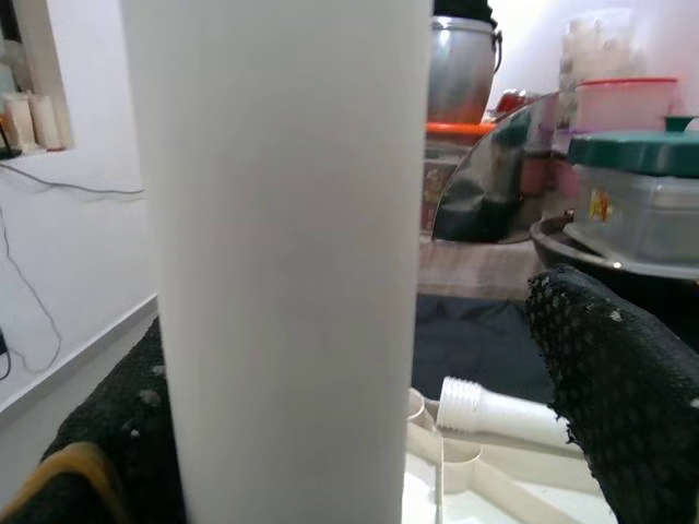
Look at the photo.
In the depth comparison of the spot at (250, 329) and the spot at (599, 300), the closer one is the spot at (250, 329).
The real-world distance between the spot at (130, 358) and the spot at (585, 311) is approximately 76mm.
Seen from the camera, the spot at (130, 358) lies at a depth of 66mm.
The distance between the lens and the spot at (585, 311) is 78mm.
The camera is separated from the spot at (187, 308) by 56mm.
